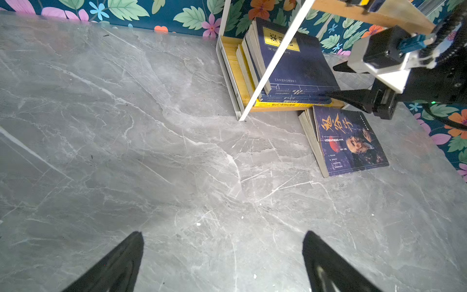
1. Suppose the navy book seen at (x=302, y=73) were carried across to the other side of the gripper. Would the gripper then be to the right of it, as the camera sees it?
yes
2. Would packing the navy book away shrink the tally of items left of the gripper in the camera's view?
no
3. Panning which way, right or left, would be a mistake if you want the cover seen at (x=352, y=150) centred in the shot?
left
